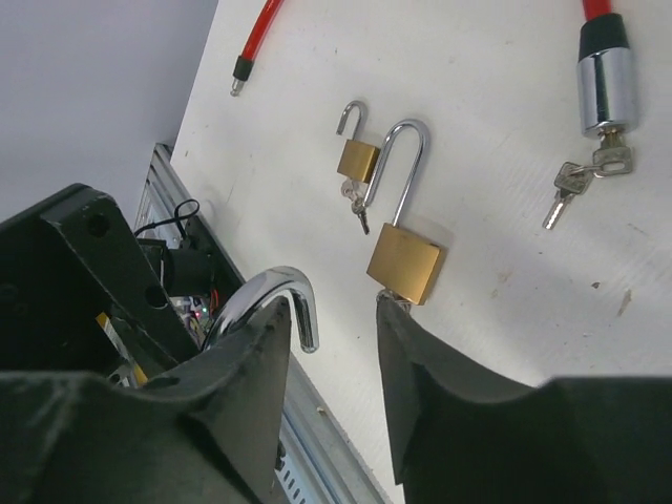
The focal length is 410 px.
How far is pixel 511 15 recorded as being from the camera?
0.268 m

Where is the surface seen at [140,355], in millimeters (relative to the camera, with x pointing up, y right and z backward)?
(-38, -76, -155)

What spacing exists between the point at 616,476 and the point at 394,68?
1.160 ft

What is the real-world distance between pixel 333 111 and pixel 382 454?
12.15 inches

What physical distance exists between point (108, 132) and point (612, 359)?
2.424ft

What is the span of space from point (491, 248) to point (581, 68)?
0.114 metres

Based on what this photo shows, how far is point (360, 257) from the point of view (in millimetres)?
360

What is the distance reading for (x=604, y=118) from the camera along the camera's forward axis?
20.9 cm

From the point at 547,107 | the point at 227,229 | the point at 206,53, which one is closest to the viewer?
the point at 547,107

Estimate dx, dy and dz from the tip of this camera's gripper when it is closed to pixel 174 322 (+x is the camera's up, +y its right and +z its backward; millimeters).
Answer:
(-8, -60, -5)

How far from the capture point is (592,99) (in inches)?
8.43

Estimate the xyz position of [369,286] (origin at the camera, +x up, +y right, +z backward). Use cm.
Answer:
(-2.7, 2.7, -35.2)

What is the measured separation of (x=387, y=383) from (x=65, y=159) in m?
0.733

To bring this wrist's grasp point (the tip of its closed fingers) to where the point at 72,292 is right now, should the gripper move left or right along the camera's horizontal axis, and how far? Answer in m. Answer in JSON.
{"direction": "left", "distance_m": 0.097}

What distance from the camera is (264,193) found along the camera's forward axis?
470 millimetres

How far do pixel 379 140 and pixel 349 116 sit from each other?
4.8cm

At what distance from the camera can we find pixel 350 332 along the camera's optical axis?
36.6 cm

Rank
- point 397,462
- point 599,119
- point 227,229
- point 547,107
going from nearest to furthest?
1. point 397,462
2. point 599,119
3. point 547,107
4. point 227,229

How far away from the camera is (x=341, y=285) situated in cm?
37.5

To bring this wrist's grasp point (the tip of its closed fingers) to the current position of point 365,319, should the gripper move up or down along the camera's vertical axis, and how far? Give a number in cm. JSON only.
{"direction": "down", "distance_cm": 3.8}

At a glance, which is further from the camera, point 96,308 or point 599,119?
point 599,119

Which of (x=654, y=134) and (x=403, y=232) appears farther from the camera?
(x=403, y=232)

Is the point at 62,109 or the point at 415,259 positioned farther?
the point at 62,109

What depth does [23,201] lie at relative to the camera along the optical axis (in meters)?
0.657

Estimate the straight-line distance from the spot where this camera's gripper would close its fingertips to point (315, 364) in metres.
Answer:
0.266

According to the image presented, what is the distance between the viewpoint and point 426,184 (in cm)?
31.2

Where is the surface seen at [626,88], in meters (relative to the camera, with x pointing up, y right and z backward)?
(0.085, 0.147, -0.207)
